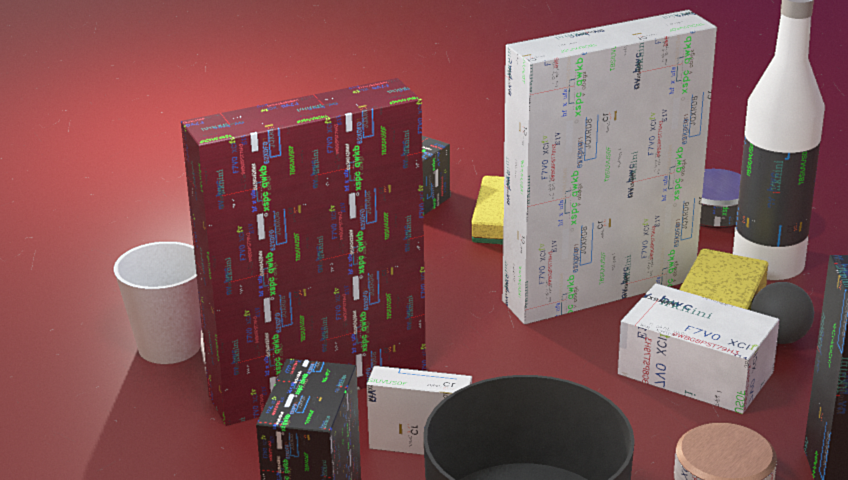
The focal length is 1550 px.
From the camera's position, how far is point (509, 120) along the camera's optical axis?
1490 millimetres

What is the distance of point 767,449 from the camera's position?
132.6 cm

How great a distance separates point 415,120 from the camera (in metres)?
1.358

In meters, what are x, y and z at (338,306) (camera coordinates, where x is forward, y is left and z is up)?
(1.415, 0.078, -0.061)

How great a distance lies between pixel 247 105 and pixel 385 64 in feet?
0.718

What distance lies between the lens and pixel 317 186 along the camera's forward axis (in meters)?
1.347

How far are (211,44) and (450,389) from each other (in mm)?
1006

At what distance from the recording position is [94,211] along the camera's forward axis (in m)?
1.783

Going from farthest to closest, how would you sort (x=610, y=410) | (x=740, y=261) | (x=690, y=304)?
(x=740, y=261) > (x=690, y=304) > (x=610, y=410)

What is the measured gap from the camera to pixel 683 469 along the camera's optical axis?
131.6cm

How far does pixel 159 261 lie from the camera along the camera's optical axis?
1.534m

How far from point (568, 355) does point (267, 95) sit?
709 millimetres

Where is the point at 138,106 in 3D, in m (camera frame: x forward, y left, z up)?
(2.029, 0.374, 0.175)

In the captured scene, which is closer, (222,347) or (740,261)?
(222,347)

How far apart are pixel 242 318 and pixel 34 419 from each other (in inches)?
9.07

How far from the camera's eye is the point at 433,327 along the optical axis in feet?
5.126

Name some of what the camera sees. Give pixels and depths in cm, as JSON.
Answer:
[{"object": "bottle", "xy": [781, 152], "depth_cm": 155.8}]

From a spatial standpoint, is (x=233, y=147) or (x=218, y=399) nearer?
(x=233, y=147)
